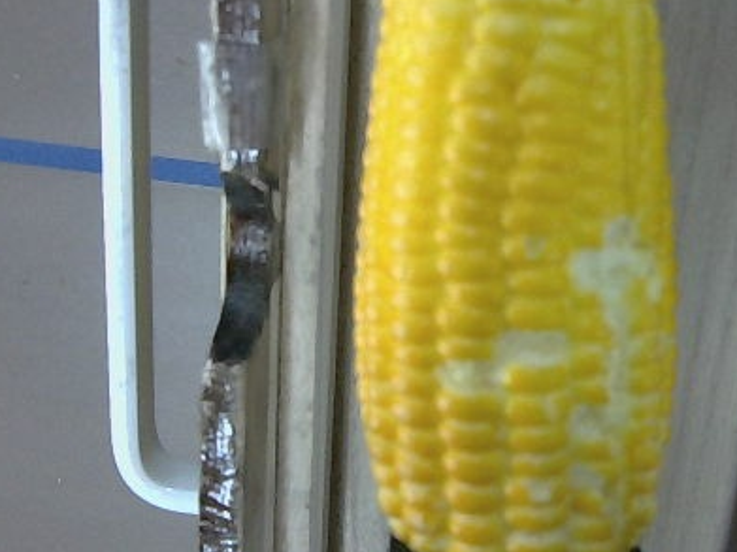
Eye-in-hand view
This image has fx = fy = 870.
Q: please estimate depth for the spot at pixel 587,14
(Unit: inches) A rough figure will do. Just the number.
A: 4
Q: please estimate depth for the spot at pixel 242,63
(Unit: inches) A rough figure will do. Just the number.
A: 7
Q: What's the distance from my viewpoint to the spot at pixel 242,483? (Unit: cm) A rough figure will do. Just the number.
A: 20
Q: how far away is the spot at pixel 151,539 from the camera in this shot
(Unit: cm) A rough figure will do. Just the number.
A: 43
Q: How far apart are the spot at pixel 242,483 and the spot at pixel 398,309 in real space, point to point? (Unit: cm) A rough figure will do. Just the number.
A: 10
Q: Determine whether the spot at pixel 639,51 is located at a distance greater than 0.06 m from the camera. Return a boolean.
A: true
